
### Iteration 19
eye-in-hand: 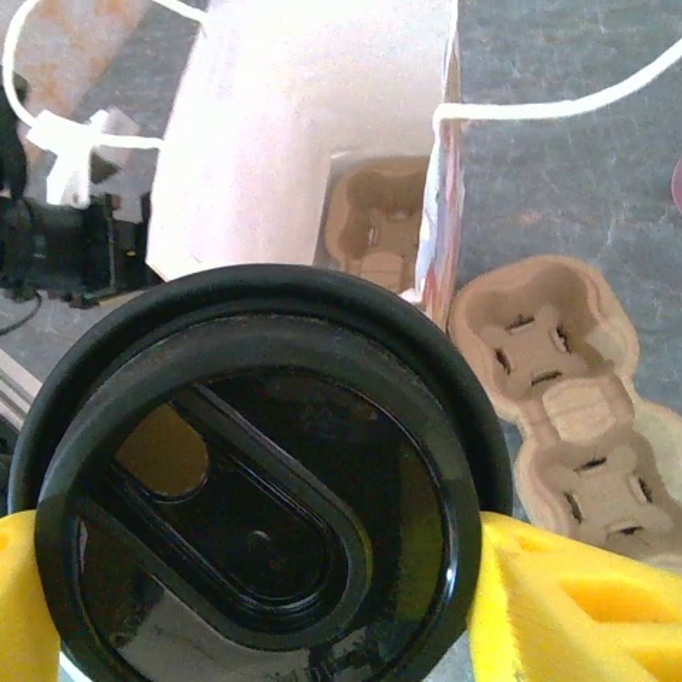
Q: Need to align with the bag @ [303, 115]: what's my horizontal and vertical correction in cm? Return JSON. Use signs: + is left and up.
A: {"left_cm": -2.7, "up_cm": 4.0}
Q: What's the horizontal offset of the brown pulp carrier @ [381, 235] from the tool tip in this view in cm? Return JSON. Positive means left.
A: {"left_cm": -10.1}

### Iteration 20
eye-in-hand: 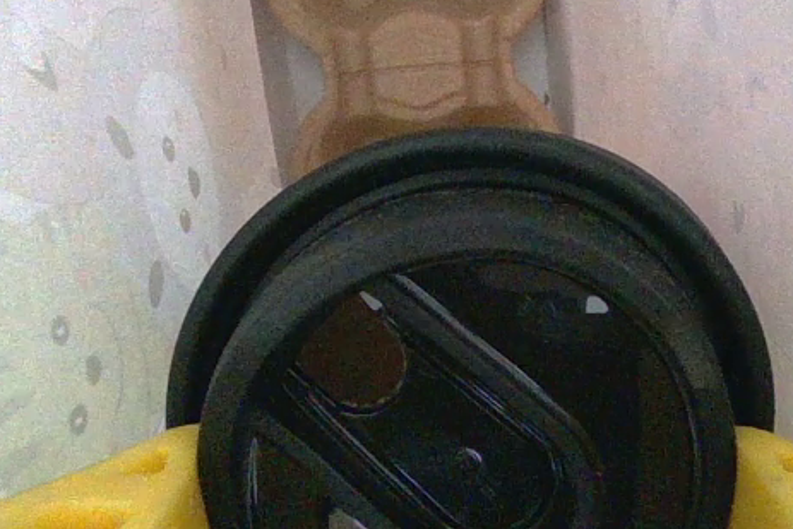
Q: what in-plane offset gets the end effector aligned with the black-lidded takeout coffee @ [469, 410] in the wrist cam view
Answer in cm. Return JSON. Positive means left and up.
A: {"left_cm": 0.1, "up_cm": 1.3}

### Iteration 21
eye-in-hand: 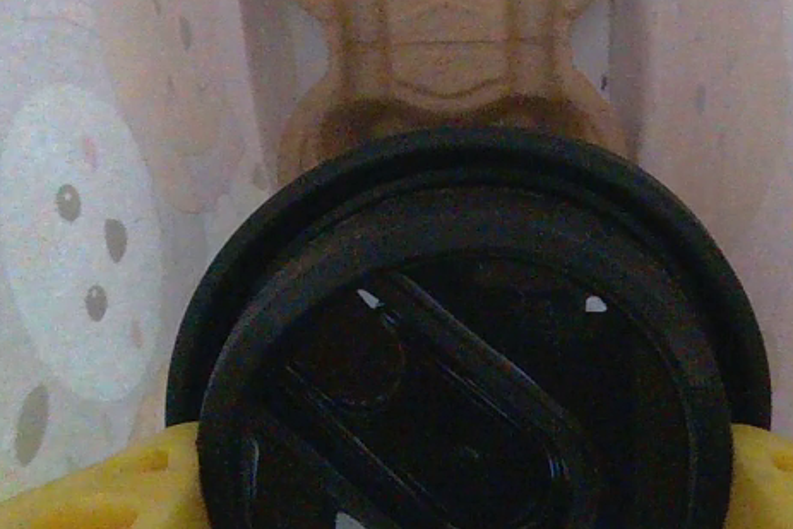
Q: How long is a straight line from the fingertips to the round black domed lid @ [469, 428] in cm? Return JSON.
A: {"value_cm": 0.9}

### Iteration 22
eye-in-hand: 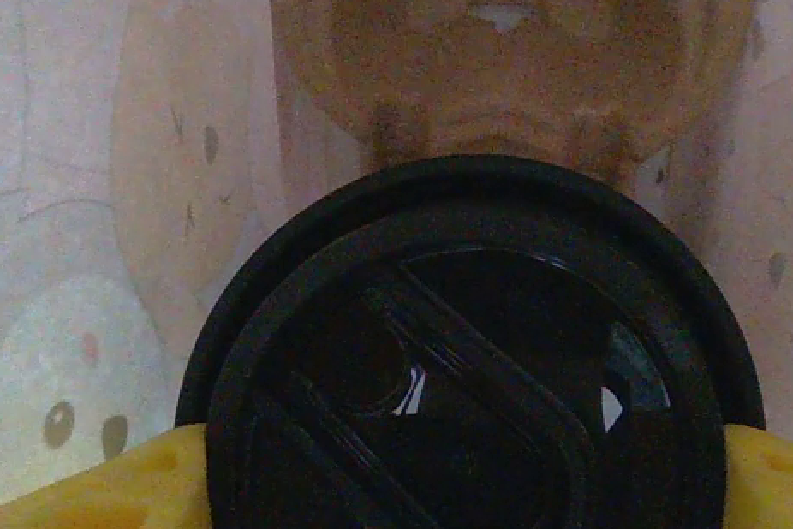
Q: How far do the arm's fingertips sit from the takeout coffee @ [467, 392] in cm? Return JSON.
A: {"value_cm": 1.3}
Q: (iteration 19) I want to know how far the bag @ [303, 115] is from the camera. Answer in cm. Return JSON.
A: {"value_cm": 40.5}
